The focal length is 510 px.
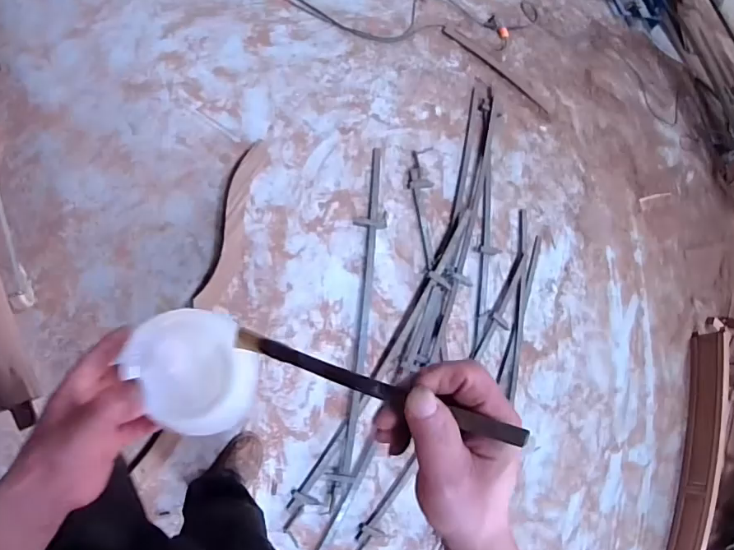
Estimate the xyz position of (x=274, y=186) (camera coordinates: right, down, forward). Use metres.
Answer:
(-0.256, -0.245, 1.374)

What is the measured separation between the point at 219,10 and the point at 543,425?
166.3 centimetres

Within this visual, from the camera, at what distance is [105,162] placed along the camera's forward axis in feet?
4.067

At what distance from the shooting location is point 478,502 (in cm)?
26.0

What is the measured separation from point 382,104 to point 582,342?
1.019 m

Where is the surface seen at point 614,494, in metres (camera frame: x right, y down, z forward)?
(0.906, 0.772, 1.511)

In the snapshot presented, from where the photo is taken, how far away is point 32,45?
1193 mm

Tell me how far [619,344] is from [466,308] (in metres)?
0.661

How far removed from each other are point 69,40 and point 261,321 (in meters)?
1.038

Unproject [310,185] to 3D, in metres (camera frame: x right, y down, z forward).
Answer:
(-0.158, -0.252, 1.408)

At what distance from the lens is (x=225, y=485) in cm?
110.4

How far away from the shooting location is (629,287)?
1650mm

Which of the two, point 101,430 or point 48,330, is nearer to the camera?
point 101,430

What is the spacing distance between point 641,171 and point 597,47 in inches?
22.77

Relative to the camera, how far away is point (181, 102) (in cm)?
132.8

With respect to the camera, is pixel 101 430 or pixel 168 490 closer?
pixel 101 430

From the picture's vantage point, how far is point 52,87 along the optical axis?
120.6cm

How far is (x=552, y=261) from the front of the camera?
62.83 inches

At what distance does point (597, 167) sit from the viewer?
5.704 ft

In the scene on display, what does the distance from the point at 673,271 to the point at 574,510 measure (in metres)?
0.952
